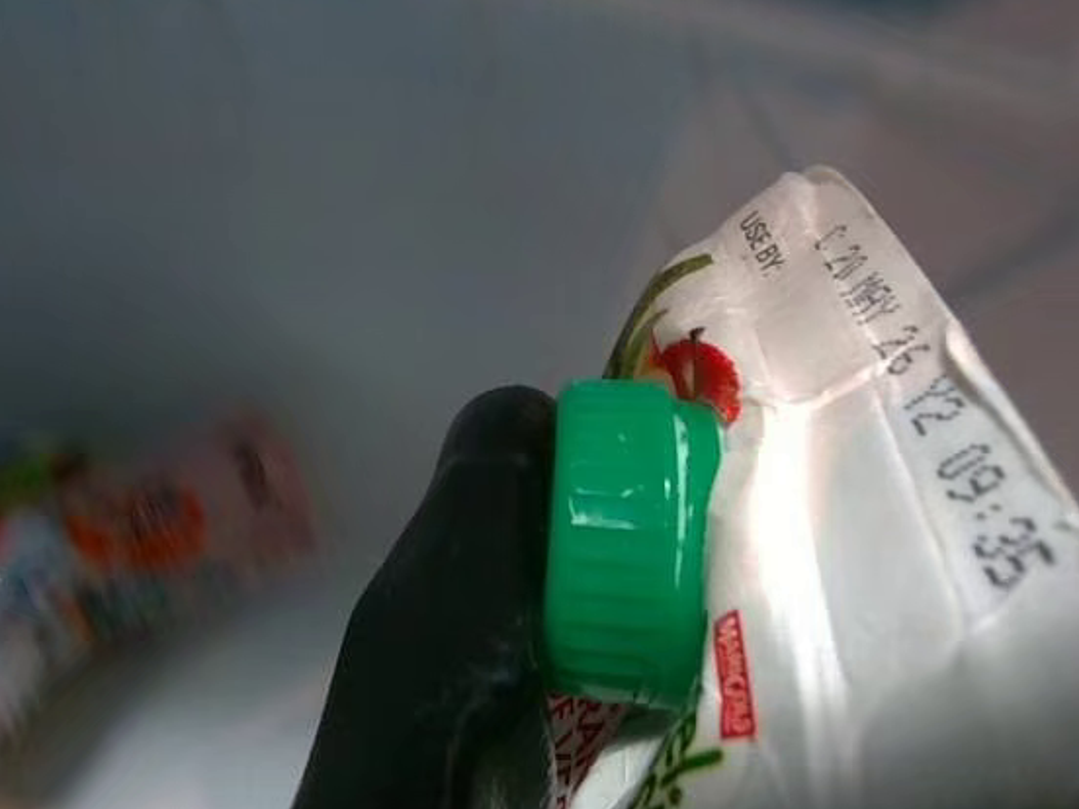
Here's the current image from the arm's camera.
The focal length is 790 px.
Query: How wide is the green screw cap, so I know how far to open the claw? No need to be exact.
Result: Around 13 millimeters.
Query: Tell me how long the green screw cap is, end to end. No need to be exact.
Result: Around 27 millimeters.
